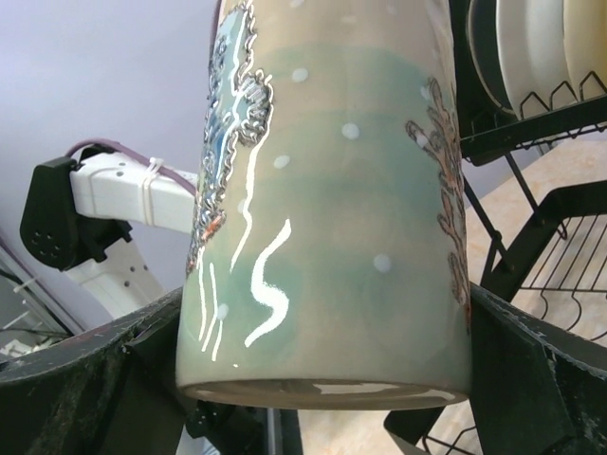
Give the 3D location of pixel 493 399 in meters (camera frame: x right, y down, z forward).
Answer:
(0.050, 0.046, 0.103)

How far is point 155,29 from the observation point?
29.37 inches

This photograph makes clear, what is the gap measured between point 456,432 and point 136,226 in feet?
2.18

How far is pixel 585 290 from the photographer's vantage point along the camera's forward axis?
0.44 meters

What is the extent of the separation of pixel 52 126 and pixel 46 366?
2.703 ft

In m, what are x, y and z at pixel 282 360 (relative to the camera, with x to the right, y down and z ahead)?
(-0.004, 0.025, 0.078)

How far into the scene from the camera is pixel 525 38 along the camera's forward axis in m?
0.29

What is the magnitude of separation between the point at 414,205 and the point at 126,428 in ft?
0.26

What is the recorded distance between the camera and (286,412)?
0.60 meters

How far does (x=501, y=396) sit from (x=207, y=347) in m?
0.07

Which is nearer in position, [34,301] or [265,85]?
[265,85]

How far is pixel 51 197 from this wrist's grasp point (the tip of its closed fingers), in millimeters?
384

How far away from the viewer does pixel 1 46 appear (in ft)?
2.41

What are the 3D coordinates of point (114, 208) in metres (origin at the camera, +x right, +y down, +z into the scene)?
(-0.189, -0.020, 0.431)

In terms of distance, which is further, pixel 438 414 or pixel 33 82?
pixel 33 82

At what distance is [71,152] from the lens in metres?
0.48

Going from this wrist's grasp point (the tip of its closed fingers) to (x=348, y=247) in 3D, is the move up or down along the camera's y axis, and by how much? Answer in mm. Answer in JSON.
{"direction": "up", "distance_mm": 17}

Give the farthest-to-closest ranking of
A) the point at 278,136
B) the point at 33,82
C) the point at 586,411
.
the point at 33,82 → the point at 278,136 → the point at 586,411

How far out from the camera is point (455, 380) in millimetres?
84

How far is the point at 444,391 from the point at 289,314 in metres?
0.04

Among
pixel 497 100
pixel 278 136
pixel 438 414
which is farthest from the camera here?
pixel 438 414

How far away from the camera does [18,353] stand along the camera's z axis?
32.95 inches

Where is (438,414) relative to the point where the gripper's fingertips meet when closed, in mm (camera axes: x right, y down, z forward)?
(129, 172, 260)

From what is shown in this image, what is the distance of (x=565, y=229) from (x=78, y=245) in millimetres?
617

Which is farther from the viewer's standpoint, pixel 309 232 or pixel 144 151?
pixel 144 151

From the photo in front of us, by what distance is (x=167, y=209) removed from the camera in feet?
1.37

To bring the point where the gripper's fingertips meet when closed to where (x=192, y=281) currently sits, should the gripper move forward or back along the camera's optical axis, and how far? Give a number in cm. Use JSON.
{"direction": "back", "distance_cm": 5.1}
